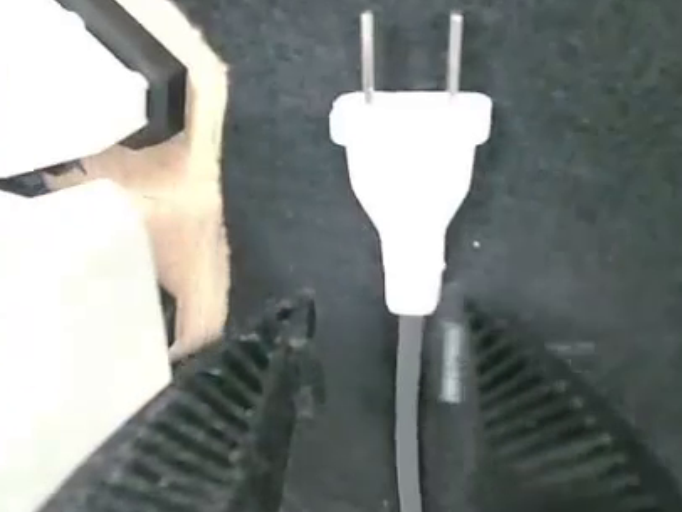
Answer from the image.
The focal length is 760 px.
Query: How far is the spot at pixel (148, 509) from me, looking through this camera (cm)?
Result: about 8.2 cm
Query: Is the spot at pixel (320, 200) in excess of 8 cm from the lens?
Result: yes
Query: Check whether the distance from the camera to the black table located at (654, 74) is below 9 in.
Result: yes
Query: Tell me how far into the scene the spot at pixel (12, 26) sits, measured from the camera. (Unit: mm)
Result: about 133 mm
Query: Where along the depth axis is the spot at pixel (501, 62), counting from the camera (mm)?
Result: about 117 mm
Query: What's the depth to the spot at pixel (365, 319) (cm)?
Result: about 14.8 cm
